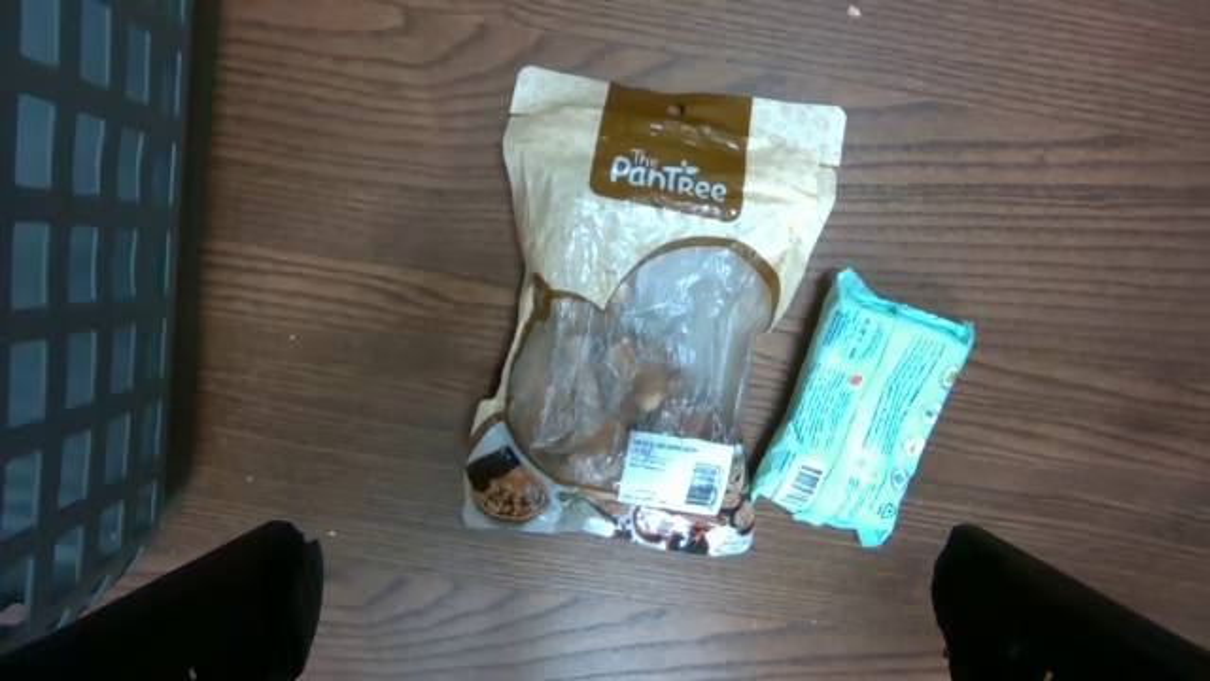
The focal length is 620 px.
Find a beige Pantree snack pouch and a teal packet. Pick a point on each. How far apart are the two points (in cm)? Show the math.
Beige Pantree snack pouch: pixel (674, 186), depth ≈ 28.0 cm
Teal packet: pixel (889, 352), depth ≈ 29.2 cm
Gap across the image ≈ 12.9 cm
Depth gap = 29.2 - 28.0 = 1.2 cm
Total distance = sqrt(gap across the image^2 + depth gap^2) = sqrt(12.9^2 + 1.2^2) = 13.0 cm
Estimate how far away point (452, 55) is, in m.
0.298
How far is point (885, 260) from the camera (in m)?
0.316
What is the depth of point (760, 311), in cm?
28.9
